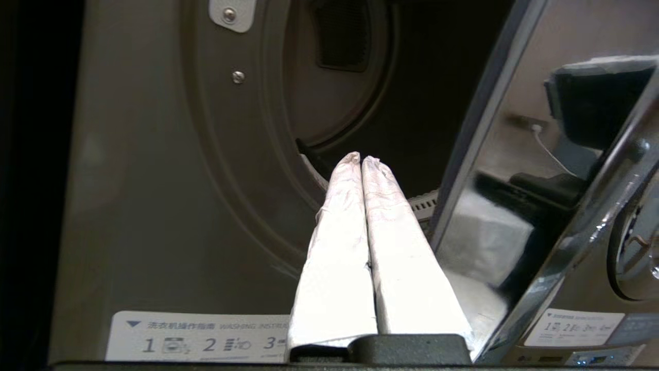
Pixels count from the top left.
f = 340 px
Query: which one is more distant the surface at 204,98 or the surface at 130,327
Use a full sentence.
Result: Between the surface at 204,98 and the surface at 130,327, the greater distance from the camera belongs to the surface at 130,327.
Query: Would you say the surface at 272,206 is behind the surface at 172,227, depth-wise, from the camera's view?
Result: Yes
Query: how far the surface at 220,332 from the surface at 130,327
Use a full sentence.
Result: In the real scene, the surface at 220,332 and the surface at 130,327 are separated by 85mm, point to point.
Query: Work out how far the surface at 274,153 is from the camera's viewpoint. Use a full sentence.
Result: The surface at 274,153 has a depth from the camera of 321mm.
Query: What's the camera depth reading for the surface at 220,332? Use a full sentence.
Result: The z-distance from the camera to the surface at 220,332 is 357mm.
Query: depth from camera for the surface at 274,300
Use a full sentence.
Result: The surface at 274,300 has a depth from the camera of 370mm.
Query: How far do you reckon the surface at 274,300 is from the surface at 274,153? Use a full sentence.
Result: Going straight from the surface at 274,300 to the surface at 274,153 covers 161mm.
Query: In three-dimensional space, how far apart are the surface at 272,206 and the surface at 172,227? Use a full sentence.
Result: The direct distance between the surface at 272,206 and the surface at 172,227 works out to 91mm.
